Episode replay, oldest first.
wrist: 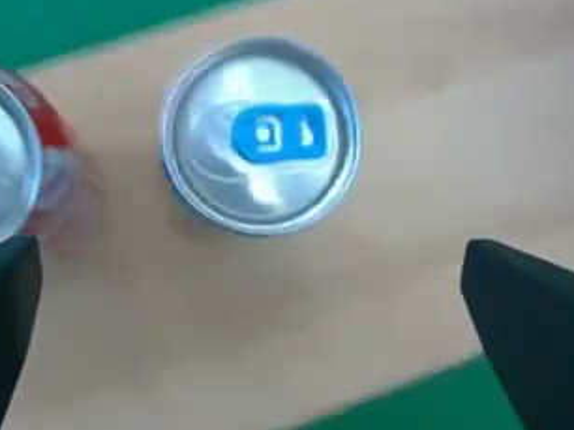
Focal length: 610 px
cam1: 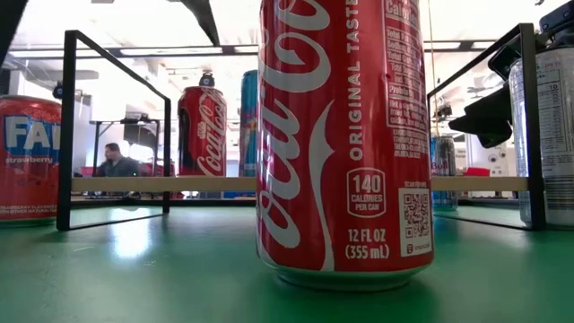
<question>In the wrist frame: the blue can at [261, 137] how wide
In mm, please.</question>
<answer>Roughly 52 millimeters.</answer>
